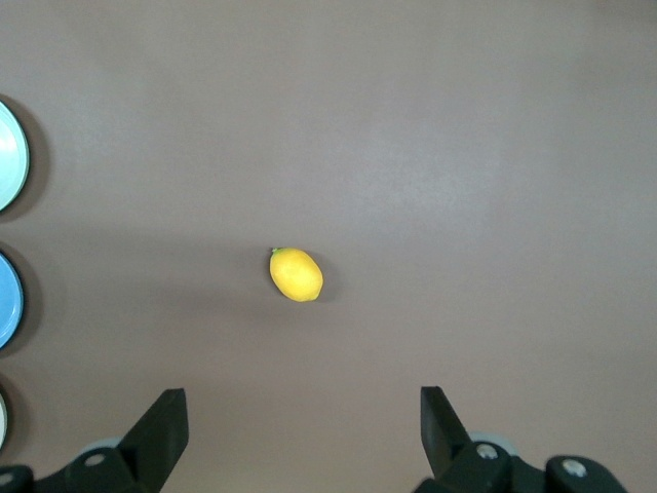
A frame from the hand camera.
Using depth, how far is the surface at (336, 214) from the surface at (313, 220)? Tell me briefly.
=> I get 35 millimetres.
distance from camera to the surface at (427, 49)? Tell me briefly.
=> It's roughly 572 millimetres from the lens.
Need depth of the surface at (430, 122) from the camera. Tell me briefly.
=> Estimated at 582 millimetres.
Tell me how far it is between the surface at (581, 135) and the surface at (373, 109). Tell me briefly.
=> Around 309 millimetres.
